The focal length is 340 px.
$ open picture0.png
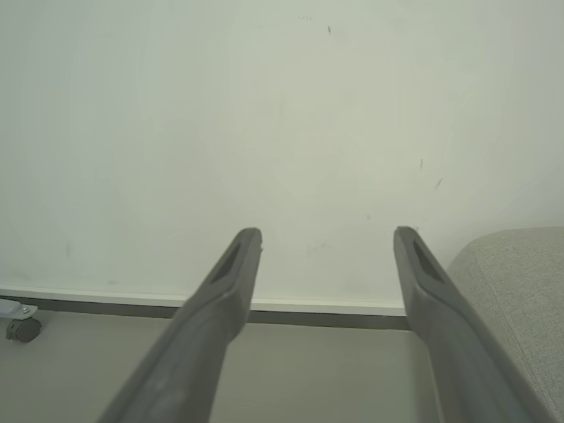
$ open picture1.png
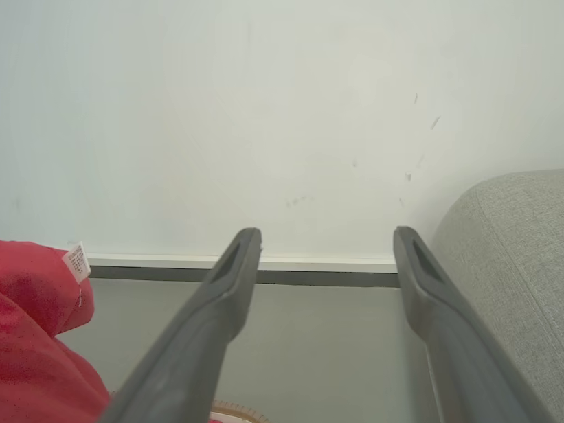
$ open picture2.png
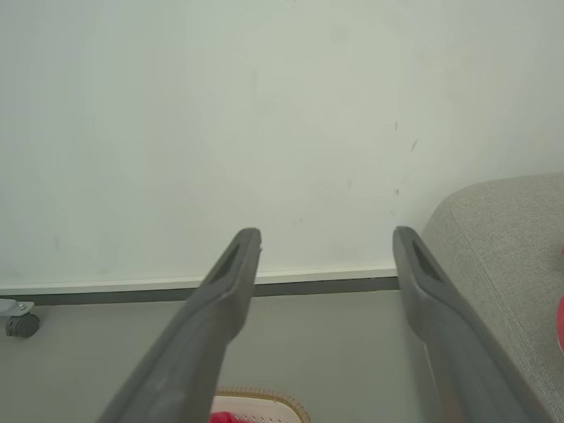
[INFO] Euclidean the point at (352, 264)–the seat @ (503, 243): 40.1 cm
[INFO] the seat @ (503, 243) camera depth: 32.0 cm
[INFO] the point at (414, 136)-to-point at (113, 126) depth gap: 10.4 cm
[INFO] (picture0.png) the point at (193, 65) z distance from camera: 56.1 cm
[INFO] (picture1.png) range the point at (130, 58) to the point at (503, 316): 57.1 cm
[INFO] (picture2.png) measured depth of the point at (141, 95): 61.3 cm
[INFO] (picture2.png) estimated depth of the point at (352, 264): 70.4 cm
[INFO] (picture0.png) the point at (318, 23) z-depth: 48.5 cm
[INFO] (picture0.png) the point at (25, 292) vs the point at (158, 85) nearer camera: the point at (158, 85)
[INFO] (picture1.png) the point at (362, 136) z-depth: 49.8 cm
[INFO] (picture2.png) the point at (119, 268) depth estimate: 82.7 cm
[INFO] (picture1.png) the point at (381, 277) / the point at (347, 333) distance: 12.7 cm
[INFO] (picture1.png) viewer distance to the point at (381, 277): 62.1 cm
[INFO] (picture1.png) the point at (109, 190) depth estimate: 65.9 cm
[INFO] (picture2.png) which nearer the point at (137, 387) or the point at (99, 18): the point at (137, 387)
